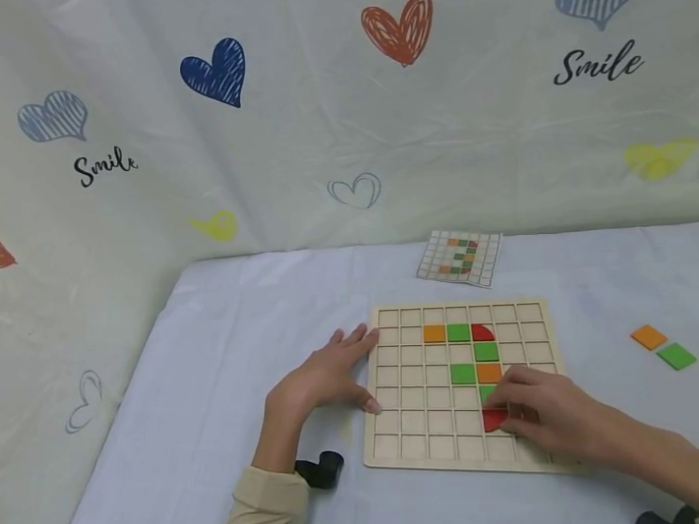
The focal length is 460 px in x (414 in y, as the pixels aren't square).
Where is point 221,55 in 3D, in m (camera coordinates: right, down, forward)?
(-0.145, -0.259, 0.505)

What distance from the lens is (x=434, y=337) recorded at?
1.941 feet

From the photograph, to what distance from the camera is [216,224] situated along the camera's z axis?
69.3 centimetres

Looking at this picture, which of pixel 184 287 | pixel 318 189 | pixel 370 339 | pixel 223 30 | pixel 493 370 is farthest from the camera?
pixel 184 287

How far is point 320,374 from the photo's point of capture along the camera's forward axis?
18.71 inches

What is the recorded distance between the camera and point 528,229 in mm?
684

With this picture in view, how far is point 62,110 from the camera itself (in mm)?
501

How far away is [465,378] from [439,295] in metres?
0.13

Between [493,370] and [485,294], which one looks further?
[485,294]

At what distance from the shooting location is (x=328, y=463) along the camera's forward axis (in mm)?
500

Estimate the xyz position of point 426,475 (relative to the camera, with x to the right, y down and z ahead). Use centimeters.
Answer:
(7.9, 24.3, 49.3)

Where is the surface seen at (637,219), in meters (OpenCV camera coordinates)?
(0.405, -0.066, 0.657)

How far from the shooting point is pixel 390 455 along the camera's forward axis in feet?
1.67

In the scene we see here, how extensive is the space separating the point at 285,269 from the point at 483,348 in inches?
12.96

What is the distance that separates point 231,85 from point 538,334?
49.3cm

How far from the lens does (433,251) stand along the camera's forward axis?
68.9cm

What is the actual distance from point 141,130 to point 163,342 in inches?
13.23

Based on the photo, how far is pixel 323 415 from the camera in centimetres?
54.1

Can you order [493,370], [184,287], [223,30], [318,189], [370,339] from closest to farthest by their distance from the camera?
1. [223,30]
2. [493,370]
3. [370,339]
4. [318,189]
5. [184,287]

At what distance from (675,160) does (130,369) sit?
2.603 feet

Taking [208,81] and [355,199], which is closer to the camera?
[208,81]

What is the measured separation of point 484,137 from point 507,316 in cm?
25.3
